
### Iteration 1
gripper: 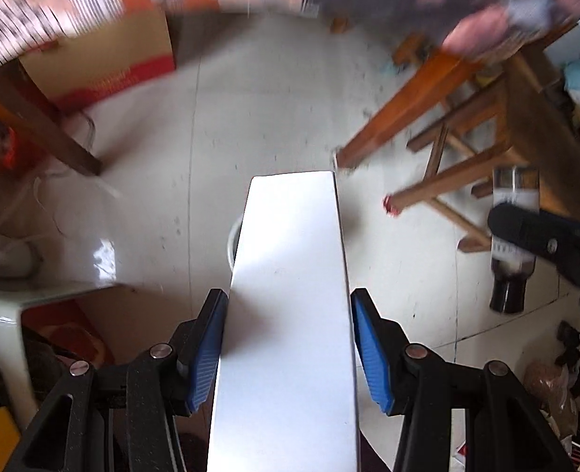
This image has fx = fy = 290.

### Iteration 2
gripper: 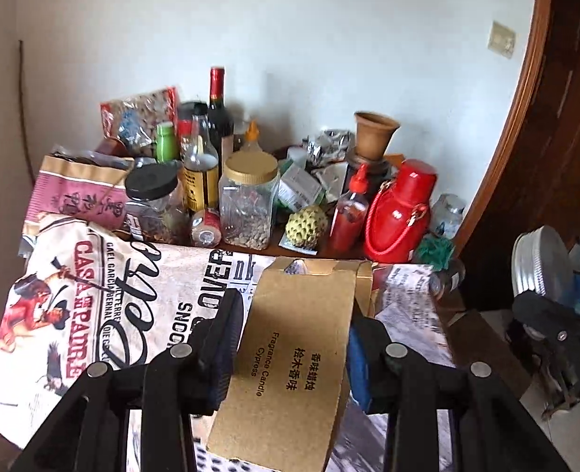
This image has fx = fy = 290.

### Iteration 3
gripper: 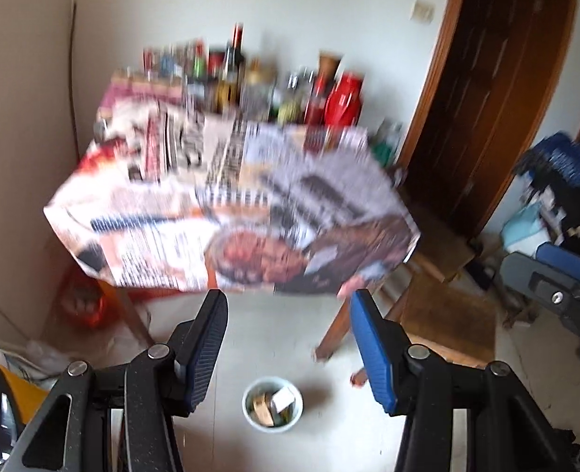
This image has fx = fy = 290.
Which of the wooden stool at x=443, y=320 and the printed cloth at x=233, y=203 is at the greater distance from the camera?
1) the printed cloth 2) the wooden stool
2)
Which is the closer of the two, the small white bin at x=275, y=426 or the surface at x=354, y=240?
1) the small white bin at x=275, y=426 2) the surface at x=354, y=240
2)
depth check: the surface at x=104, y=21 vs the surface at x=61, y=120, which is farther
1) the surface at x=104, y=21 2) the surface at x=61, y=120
2)
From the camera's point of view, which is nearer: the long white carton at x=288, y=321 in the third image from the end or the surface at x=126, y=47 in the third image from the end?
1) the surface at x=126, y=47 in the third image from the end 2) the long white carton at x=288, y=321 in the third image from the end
2)
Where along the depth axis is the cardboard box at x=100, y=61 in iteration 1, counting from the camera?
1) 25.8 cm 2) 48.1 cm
2)
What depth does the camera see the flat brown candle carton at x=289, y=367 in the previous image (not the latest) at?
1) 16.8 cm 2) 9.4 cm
2)
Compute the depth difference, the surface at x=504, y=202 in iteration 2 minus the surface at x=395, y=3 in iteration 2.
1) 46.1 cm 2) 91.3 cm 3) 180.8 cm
2)
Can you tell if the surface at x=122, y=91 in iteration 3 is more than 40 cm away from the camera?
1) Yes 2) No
1)
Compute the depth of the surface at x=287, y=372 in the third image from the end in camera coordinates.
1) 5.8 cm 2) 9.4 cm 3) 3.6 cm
2)
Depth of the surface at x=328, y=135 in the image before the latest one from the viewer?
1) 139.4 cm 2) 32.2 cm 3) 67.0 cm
3)
